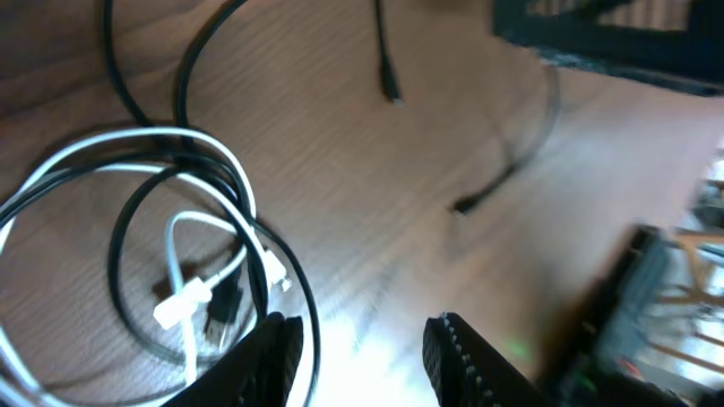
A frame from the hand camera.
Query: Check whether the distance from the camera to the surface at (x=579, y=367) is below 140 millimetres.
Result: No.
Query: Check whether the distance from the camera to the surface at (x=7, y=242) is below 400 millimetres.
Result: Yes.
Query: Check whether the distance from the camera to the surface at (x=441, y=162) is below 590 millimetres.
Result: Yes.
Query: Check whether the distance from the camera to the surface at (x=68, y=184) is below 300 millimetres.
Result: Yes.
